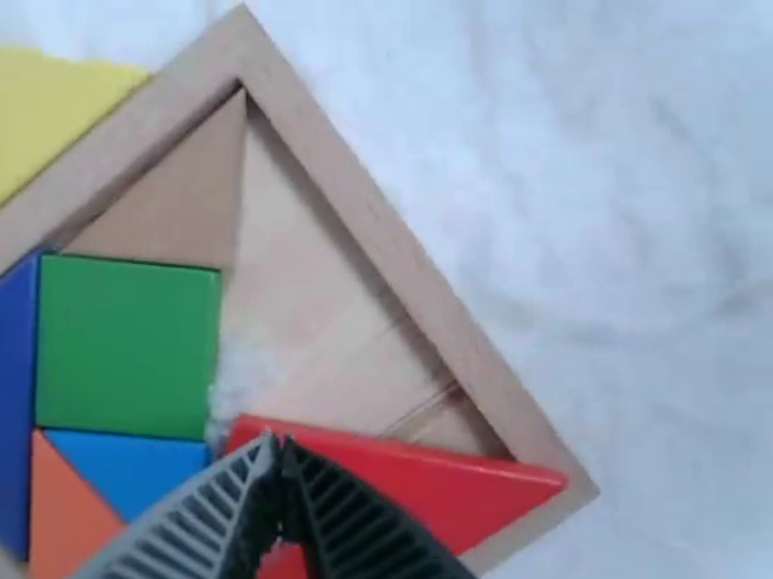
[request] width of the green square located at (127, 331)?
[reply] Approx. 3.5 centimeters.
